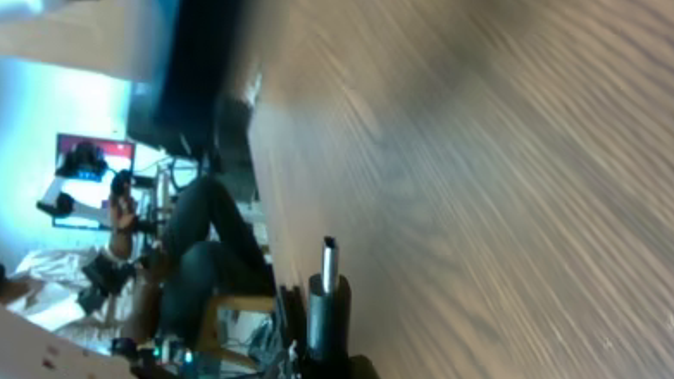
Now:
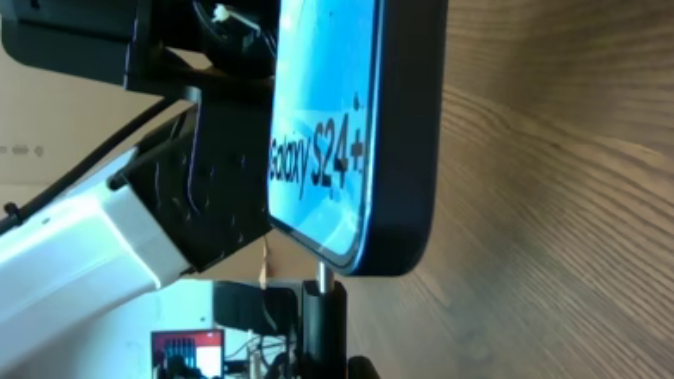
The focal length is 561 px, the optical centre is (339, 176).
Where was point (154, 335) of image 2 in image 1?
[60, 137]
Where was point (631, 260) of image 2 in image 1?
[622, 105]
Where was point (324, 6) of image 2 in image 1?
out of view
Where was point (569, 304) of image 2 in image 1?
[527, 148]
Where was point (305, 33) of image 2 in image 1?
out of view
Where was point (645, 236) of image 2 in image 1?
[650, 78]
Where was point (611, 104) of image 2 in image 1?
out of view
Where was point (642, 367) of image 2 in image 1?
[597, 224]
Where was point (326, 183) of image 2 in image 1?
moved
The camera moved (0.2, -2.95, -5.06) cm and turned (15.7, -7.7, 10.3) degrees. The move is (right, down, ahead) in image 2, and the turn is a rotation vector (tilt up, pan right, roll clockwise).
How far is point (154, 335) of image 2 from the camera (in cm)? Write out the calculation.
Match in image 1: (60, 137)
Lens distortion: small
With the camera's turn undone = (60, 137) rotated by (-15.7, 7.7, -10.3) degrees = (153, 333)
Shift in y = 333 - 335 = -2 px, too small to triangulate
Estimated depth ≈ 337.6 cm
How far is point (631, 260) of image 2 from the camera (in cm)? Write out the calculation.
Match in image 1: (622, 105)
Lens distortion: small
With the camera's turn undone = (622, 105) rotated by (-15.7, 7.7, -10.3) degrees = (716, 199)
Shift in x = 716 - 631 = 85 px
Pixels from centre = 716 - 339 = 377 px
Depth = (focal length · move right - pixels from centre · move ahead) / shift = (561 · 0.2 - 377 · (-5.06)) / 85 = (112.2 - (-1907.62)) / 85 = 2019.82 / 85 = 23.8 cm
